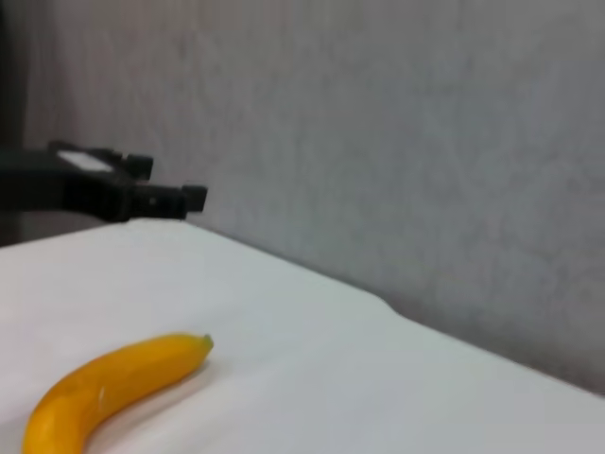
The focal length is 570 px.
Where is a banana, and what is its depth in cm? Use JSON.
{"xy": [103, 383], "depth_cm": 40.2}
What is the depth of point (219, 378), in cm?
47.5
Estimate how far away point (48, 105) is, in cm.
106.2
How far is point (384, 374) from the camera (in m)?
0.505
